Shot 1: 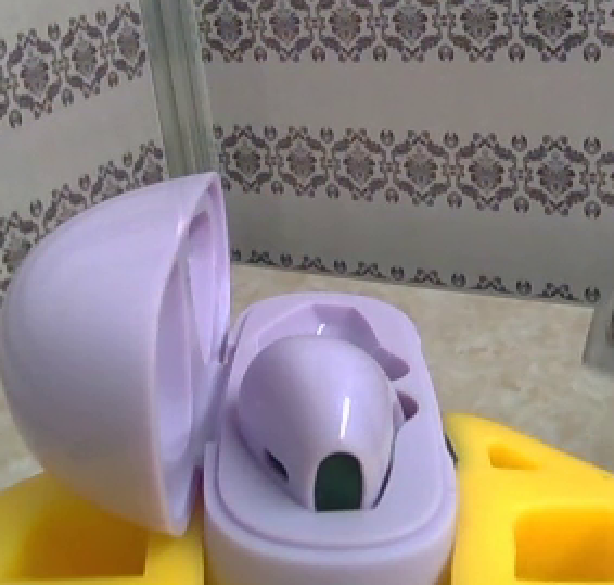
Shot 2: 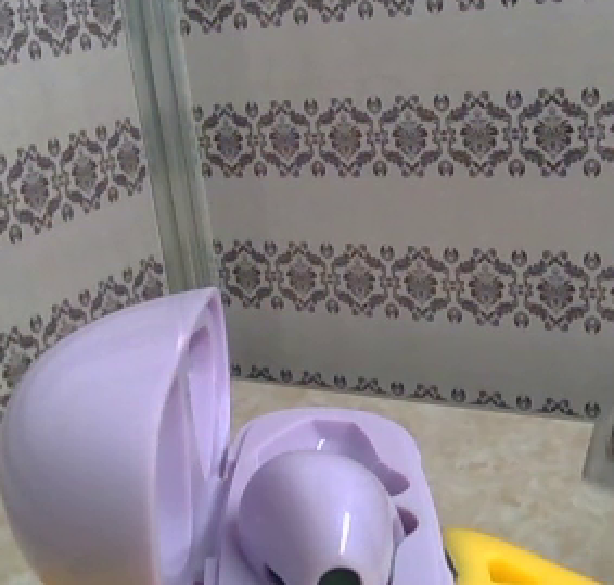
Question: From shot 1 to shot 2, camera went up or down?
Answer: Up.

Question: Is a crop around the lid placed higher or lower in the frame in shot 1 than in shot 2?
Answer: Higher.

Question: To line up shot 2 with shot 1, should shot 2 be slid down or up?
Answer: Up.

